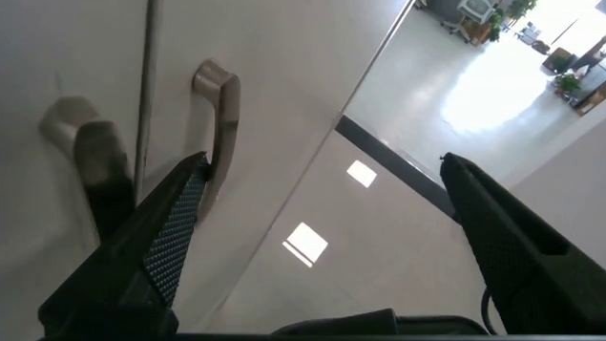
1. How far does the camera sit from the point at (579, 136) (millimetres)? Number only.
1163
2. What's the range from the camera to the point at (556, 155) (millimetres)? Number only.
1216
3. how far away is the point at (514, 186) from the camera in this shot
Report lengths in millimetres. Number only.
1320
